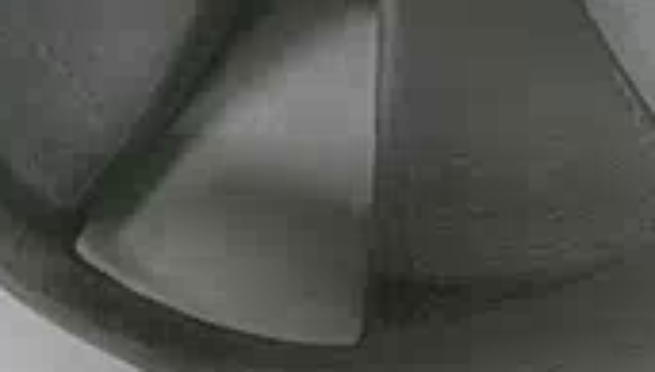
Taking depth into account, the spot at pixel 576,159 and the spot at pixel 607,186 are 0.010 meters apart.
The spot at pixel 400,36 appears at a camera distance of 0.203 meters.
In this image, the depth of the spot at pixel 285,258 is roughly 0.218 meters.
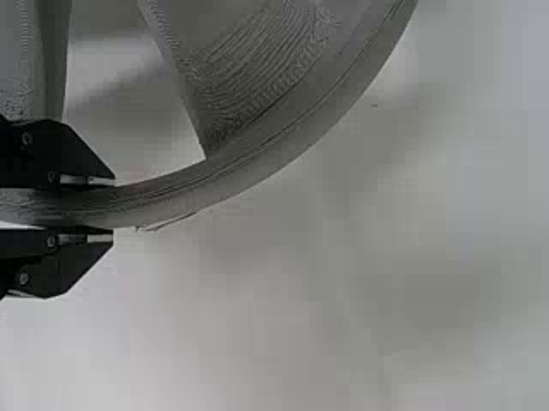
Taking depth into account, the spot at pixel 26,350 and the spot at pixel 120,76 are 0.186 meters apart.
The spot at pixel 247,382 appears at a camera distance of 0.224 meters.
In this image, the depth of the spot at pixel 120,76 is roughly 0.244 meters.
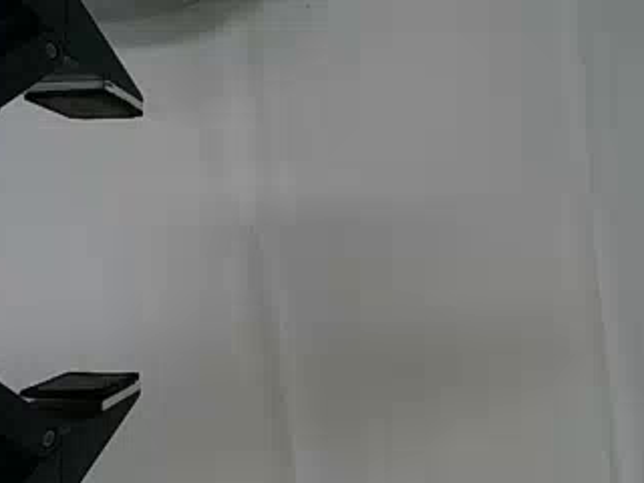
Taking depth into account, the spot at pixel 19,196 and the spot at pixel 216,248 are 0.118 meters apart.
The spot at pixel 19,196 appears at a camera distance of 0.264 meters.
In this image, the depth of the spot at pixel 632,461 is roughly 0.363 meters.
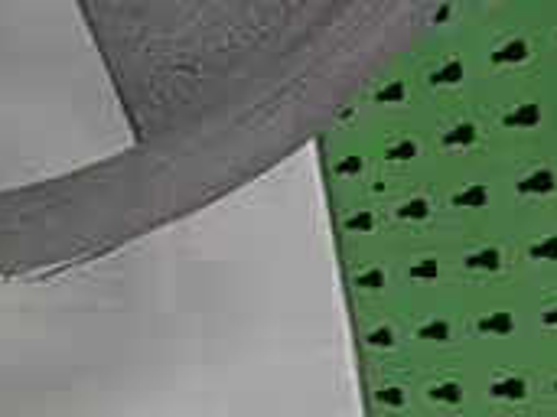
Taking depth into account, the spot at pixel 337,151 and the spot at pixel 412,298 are 0.144 meters apart.
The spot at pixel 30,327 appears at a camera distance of 0.354 meters.
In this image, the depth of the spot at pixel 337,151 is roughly 0.626 meters.
